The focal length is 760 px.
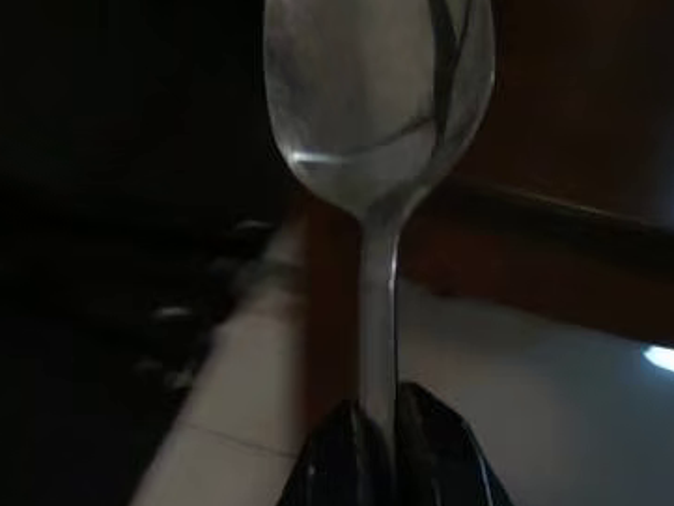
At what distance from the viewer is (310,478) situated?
84 mm

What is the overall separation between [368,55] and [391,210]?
0.026 m

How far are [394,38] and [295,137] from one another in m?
0.024

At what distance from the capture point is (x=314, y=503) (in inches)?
3.14

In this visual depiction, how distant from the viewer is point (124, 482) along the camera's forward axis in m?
0.896

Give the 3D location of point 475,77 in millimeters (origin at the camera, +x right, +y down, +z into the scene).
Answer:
(23, -28, 128)

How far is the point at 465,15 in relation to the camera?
128 millimetres

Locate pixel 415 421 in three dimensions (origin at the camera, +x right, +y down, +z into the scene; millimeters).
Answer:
(10, 21, 92)

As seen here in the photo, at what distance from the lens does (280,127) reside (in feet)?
0.462

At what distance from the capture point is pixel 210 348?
102.6 centimetres

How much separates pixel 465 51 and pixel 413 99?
0.011 meters

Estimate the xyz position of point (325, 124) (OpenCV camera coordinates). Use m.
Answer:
(-0.002, -0.022, 0.134)

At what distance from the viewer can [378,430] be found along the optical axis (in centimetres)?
9.7

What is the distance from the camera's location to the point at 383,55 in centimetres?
12.9

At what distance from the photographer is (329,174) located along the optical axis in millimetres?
134
